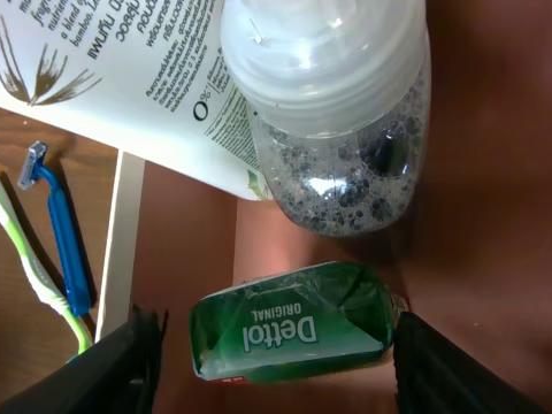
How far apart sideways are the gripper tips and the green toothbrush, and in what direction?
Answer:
14.1 cm to the left
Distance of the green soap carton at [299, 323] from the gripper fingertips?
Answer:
1.0 cm
